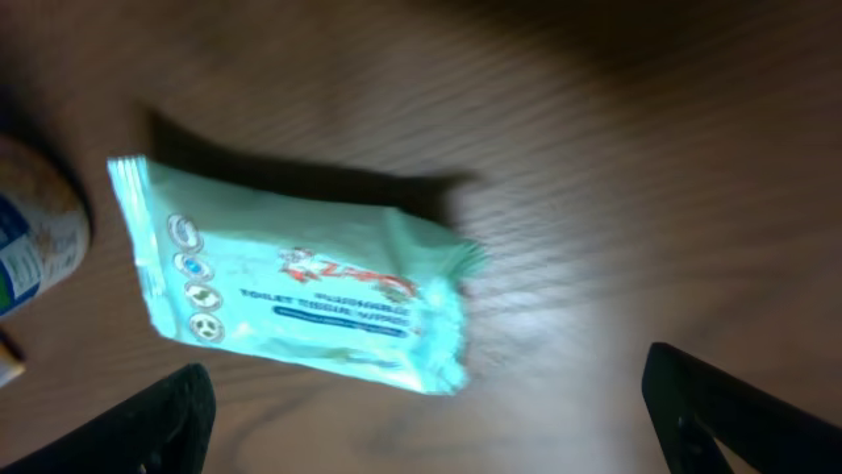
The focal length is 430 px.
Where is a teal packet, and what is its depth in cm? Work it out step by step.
Position in the image: (294, 281)
Endpoints: (133, 243), (462, 311)
Size in pixels = sqrt((462 - 133)^2 + (311 - 243)^2) = 336 px
Real size: about 11.8 cm
Distance = focal length * real size / size in pixels = 430 * 11.8 / 336 = 15.1 cm
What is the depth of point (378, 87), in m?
0.139
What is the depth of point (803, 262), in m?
0.150
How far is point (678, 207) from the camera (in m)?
0.146
